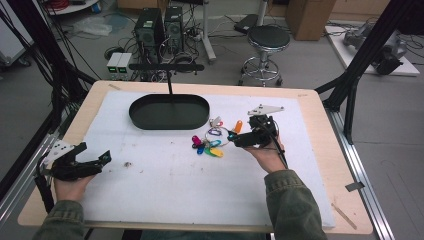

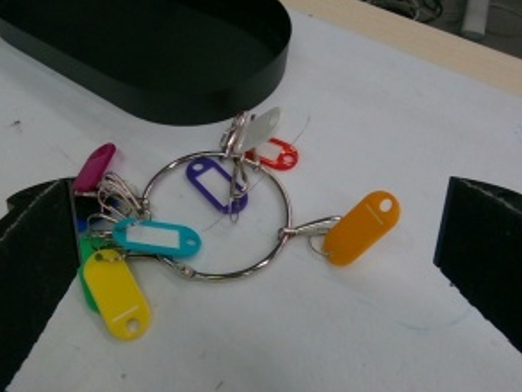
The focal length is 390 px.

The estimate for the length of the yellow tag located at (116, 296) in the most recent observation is 4.9 cm.
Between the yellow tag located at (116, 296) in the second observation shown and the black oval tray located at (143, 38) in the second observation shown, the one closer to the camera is the yellow tag.
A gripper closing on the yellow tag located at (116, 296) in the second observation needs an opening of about 2.3 cm.
